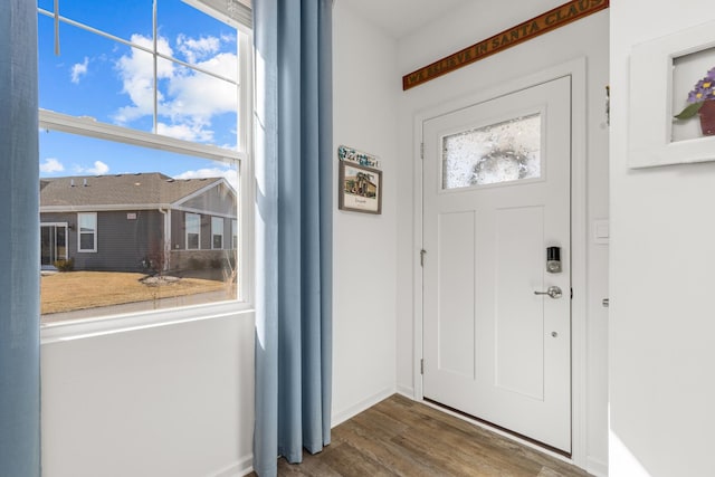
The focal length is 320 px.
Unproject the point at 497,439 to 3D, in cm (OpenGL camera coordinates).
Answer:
(87, -124, -195)

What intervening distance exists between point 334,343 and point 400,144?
1.63m

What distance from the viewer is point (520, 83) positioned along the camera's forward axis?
1.96 metres

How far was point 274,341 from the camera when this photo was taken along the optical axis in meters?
1.61

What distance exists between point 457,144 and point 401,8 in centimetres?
105

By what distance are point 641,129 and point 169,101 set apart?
194 cm

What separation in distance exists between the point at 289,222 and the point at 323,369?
90 cm

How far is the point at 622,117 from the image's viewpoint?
3.78 feet

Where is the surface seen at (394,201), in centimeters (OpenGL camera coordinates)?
(31, 30, -259)

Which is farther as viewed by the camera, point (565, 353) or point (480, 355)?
point (480, 355)

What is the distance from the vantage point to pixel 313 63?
1.79 m

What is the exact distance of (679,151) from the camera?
1.02m

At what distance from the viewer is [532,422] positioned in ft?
6.23

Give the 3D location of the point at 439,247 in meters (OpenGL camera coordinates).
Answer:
(0.61, -0.07, -2.34)

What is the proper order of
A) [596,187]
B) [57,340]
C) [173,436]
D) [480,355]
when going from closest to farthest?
[57,340] < [173,436] < [596,187] < [480,355]

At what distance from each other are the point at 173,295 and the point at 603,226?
2223 mm

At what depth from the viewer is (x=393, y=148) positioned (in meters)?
2.58

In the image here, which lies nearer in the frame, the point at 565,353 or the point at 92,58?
the point at 92,58

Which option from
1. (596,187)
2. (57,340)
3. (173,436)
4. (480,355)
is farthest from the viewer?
(480,355)

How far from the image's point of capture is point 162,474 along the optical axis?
54.8 inches

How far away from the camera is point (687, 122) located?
3.34ft

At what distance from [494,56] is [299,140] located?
1.41m

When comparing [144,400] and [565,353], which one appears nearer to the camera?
[144,400]
